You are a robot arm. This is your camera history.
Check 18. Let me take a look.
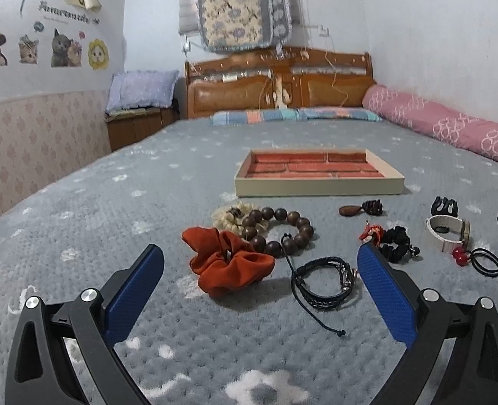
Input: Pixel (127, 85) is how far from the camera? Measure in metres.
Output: 1.734 meters
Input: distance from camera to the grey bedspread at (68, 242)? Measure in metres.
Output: 0.286 meters
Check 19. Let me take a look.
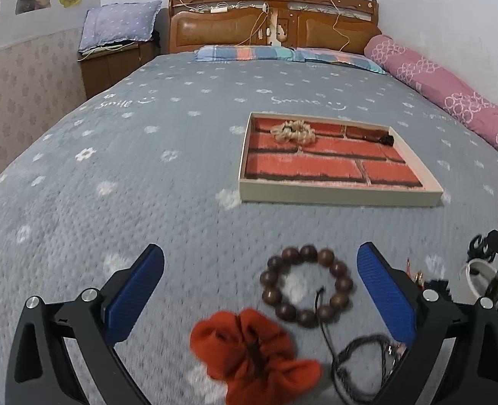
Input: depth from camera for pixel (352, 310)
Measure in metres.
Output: 0.203 meters
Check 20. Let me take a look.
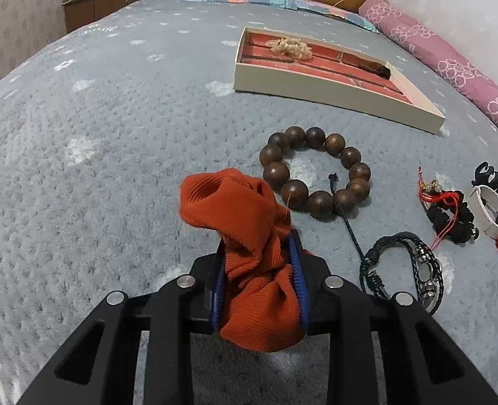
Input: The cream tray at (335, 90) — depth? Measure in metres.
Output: 0.246 meters
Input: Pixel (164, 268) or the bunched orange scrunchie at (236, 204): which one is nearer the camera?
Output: the bunched orange scrunchie at (236, 204)
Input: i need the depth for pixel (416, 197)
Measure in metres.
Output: 0.187 meters
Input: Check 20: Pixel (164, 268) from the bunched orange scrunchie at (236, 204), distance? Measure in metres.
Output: 0.068 meters
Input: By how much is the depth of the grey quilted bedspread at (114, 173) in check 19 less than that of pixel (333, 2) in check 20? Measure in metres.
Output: 0.859 meters
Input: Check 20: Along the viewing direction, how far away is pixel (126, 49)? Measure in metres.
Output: 0.335 meters
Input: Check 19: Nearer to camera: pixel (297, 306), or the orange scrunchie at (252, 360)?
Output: the orange scrunchie at (252, 360)
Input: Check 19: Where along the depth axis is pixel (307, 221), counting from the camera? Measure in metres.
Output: 0.295 meters
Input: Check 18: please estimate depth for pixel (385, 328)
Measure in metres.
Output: 0.156 meters
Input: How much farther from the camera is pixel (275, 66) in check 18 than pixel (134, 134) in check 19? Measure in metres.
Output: 1.408 meters
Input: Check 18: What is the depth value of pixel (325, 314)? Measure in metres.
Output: 0.187 meters
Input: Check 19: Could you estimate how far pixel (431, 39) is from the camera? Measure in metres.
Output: 0.874 meters
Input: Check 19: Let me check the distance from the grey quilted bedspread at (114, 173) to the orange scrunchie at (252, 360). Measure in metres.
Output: 0.352 meters
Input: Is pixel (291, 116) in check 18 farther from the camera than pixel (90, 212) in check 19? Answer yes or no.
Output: yes
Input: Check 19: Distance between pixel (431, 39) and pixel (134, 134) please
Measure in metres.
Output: 1.709 meters
